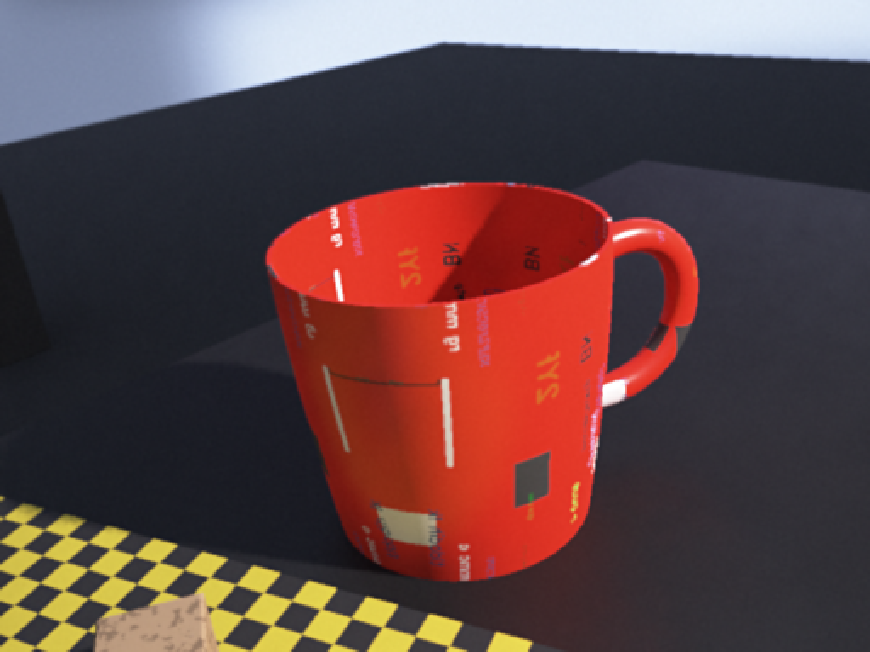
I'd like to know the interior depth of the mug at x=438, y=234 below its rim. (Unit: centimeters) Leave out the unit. 8.1
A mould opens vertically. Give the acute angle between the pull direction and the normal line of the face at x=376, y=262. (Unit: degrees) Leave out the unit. 86
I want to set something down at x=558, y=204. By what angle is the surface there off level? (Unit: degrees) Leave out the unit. 88
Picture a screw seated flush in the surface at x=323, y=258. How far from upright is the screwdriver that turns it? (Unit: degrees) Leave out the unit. 87
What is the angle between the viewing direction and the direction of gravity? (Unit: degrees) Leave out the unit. 64
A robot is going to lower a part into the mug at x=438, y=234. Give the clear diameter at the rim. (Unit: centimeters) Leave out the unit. 9.0
